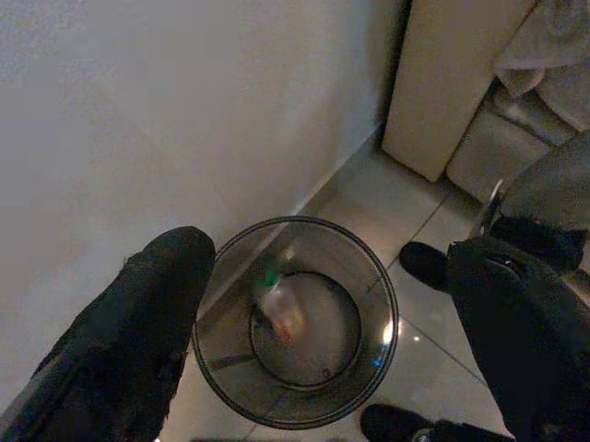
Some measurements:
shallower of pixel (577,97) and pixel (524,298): Pixel (524,298).
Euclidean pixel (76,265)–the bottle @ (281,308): 0.412 m.
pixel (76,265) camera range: 0.333 m.
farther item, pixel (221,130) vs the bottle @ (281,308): The bottle @ (281,308).
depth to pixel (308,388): 0.634 m.
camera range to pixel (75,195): 0.285 m.
